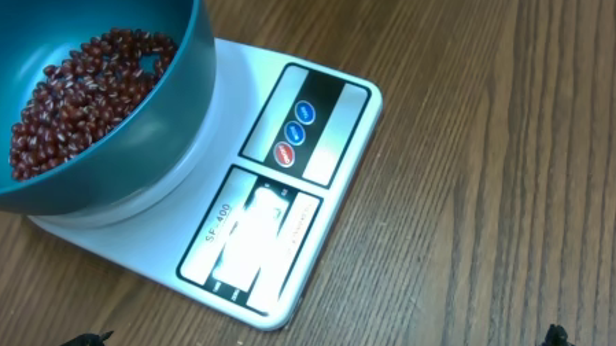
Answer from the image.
- Which is more close to camera, point <302, 76> or point <168, 140>?
- Point <168, 140> is closer.
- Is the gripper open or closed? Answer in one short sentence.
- The gripper looks open, with its dark tips far apart at the bottom edge.
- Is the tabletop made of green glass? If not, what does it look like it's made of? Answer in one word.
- Wood
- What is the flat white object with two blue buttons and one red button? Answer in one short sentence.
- It is a digital kitchen scale.
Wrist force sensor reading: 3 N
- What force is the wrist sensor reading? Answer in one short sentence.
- The wrist force sensor reads 3 N.
- please estimate depth for the scale at pixel <327, 173>
- Maybe 245 millimetres.
- What's the depth to the glare-washed display at pixel <255, 235>?
- Depth: 234 millimetres.
- Say the depth of point <25, 19>.
- I'd say 275 millimetres.
